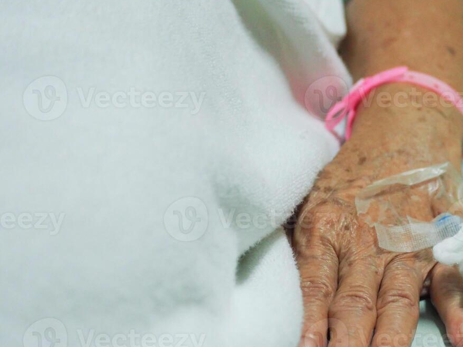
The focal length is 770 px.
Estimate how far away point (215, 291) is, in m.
0.269
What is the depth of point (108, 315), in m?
0.250
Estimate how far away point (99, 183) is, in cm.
25.5
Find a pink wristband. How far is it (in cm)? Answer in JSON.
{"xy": [394, 78], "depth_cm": 45.2}
